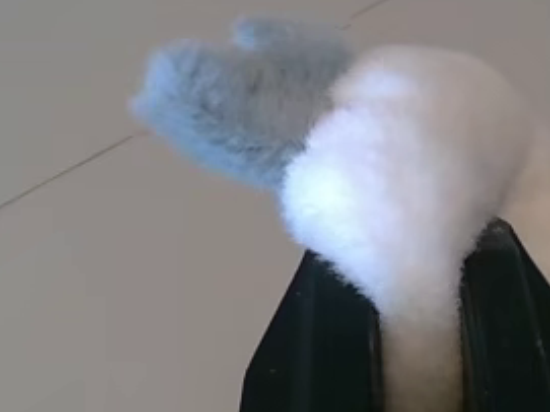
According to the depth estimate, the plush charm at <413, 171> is 4.1 inches from the camera.
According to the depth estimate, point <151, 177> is 14.0 inches from the camera.
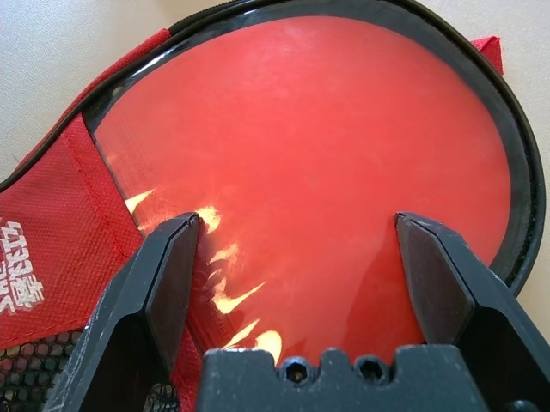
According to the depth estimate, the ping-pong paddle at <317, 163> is 5.3 inches from the camera.
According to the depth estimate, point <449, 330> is 3.3 inches from the camera.
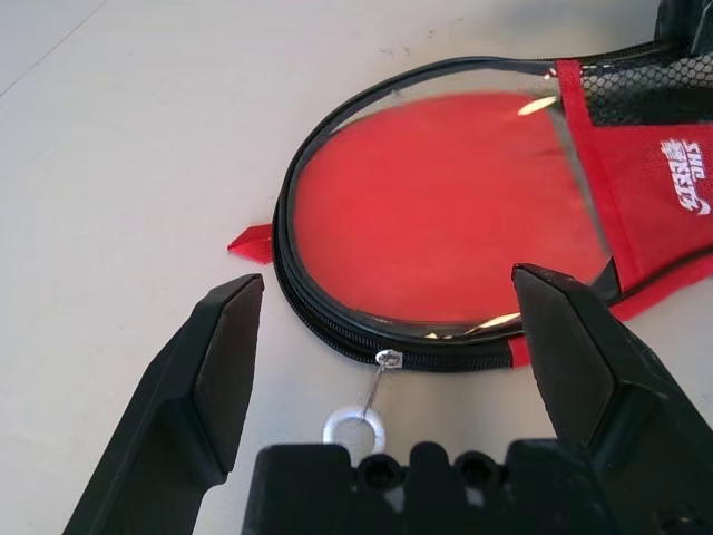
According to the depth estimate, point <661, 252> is 7.7 inches from the camera.
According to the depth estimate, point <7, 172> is 12.4 inches from the camera.
